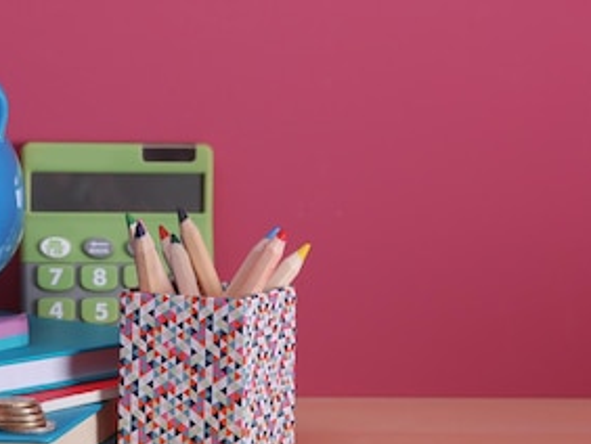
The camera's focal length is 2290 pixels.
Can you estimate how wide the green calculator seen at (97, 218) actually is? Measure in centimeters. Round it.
10

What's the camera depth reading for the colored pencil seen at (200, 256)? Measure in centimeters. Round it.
115

